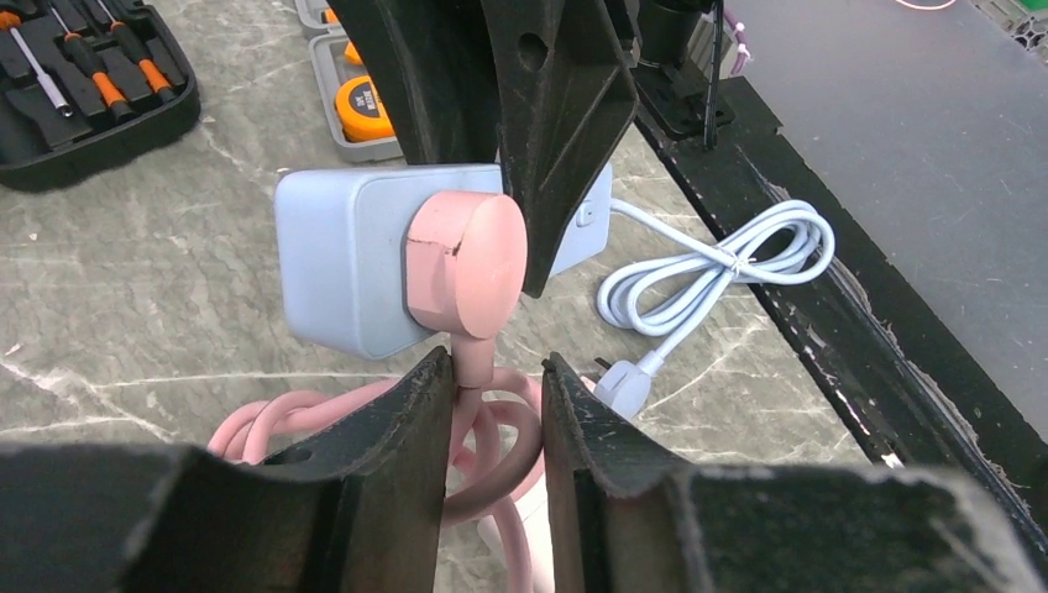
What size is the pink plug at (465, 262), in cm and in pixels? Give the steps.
Physical size ~ 4.9 cm
Edge pixels: (465, 192), (465, 387)
Size in the image = 387 - 192 = 195 px
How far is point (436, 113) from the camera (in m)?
0.172
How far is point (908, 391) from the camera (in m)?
0.368
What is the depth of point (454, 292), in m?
0.120
